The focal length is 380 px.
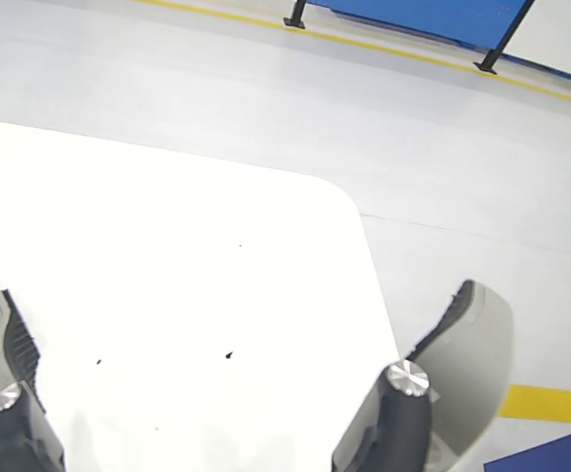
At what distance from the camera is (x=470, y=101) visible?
2552 mm

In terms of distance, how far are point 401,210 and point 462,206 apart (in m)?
0.324

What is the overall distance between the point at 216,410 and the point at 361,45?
9.532ft

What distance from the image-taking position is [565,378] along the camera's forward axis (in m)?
1.275

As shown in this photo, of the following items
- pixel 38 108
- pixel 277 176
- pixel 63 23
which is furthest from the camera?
pixel 63 23

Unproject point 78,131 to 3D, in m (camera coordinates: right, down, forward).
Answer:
(-0.788, -0.400, 1.344)

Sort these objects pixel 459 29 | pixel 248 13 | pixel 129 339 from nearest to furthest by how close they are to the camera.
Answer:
pixel 129 339, pixel 248 13, pixel 459 29

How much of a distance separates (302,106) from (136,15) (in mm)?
1190

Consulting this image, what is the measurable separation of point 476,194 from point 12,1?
8.740ft

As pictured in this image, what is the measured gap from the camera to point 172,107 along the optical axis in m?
1.613

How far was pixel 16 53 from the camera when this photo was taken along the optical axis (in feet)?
5.280

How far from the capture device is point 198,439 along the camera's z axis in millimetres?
216

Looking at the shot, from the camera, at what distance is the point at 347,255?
1.234 ft

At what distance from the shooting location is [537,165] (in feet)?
7.276

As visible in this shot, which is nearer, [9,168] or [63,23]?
[9,168]

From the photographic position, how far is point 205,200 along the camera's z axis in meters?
0.372

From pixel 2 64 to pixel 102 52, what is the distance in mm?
464

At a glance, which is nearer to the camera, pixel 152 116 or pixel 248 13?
pixel 152 116

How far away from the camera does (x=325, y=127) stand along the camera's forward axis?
6.061 feet

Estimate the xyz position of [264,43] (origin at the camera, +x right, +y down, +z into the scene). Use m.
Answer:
(-0.144, -1.135, 2.333)

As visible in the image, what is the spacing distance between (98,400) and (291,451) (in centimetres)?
12.7

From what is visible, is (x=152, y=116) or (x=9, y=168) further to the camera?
(x=152, y=116)

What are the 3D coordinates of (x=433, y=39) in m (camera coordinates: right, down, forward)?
(1.044, -1.411, 3.019)
